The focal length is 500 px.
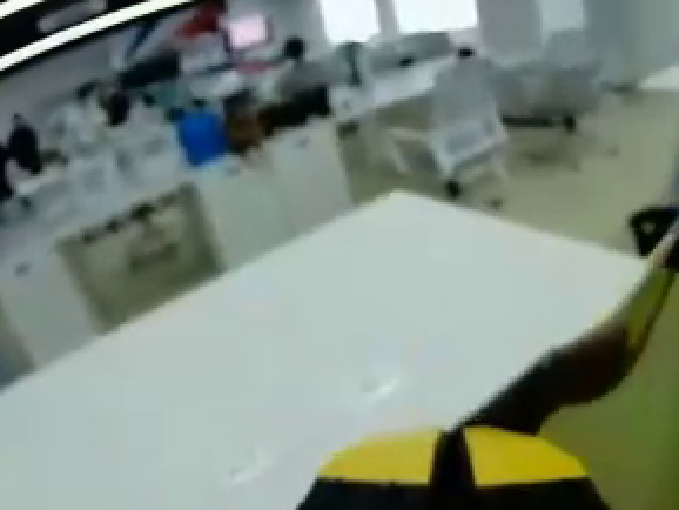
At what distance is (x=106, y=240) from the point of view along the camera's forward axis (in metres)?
4.442

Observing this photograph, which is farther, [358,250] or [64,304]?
[64,304]

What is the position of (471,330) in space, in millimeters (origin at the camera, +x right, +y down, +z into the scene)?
(198, 116, 740)

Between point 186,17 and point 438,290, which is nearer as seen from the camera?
point 438,290

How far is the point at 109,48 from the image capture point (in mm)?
6735

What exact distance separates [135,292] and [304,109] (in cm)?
171.7

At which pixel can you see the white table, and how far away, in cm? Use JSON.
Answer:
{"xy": [149, 466], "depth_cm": 65.8}

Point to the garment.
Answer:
(666, 372)

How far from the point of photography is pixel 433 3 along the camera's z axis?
5.688 meters

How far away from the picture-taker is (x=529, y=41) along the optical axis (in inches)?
149.43

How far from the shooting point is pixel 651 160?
2.886 meters

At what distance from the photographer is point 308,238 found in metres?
1.234

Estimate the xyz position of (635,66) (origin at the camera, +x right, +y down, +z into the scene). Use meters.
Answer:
(2.979, -1.941, 4.212)

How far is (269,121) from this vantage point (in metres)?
2.571

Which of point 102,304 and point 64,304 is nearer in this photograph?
point 64,304

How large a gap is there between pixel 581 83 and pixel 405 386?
10.156 ft

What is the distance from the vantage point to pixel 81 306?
7.174 ft

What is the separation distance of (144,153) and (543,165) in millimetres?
2665

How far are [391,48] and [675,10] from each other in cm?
281.5
